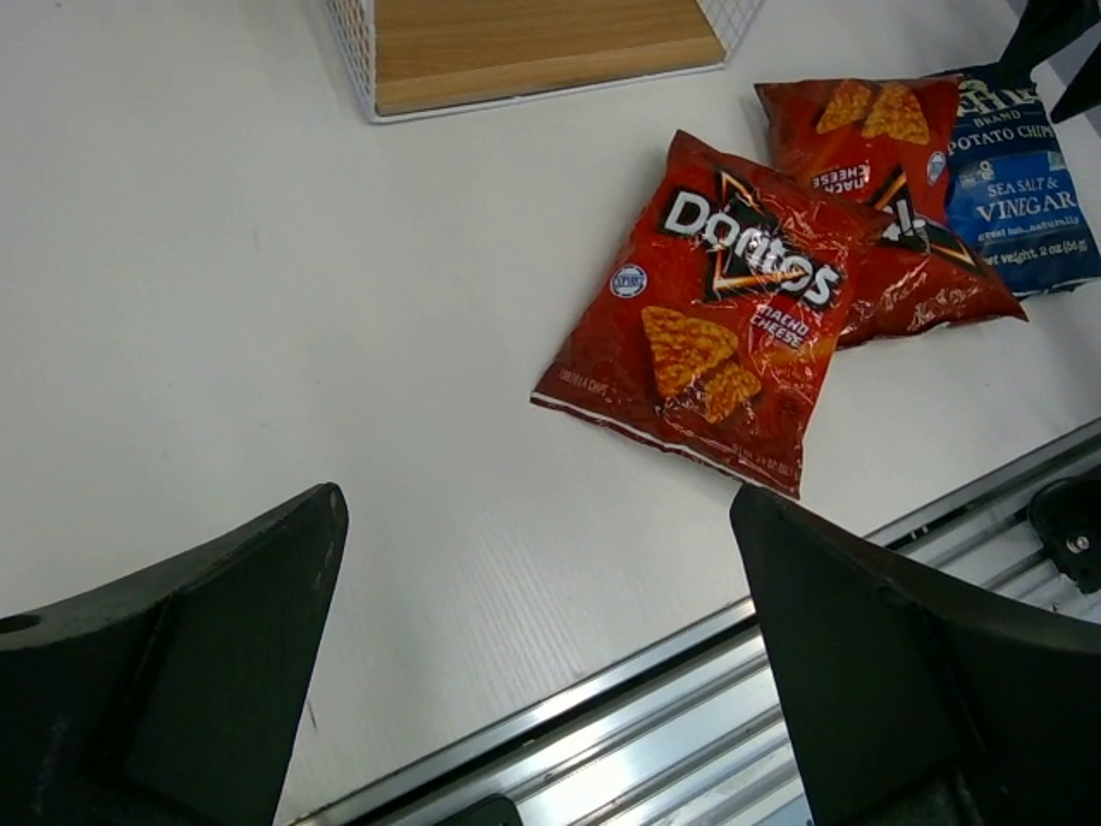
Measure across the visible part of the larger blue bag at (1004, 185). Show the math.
Physical size ≈ 20.2 cm
Edges: (962, 70), (1044, 291)
Size in the image = √((1044 - 962)² + (291 - 70)²) = 236 px
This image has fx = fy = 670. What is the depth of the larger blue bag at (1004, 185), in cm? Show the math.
Distance from the camera = focal length × physical size / size in the image = 670 × 20.2 / 236 = 57.3 cm
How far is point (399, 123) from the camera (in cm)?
46.0
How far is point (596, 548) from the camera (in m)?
0.399
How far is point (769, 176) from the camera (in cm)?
45.0
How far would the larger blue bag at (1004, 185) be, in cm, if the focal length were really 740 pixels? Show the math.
Distance from the camera = focal length × physical size / size in the image = 740 × 20.2 / 236 = 63.3 cm
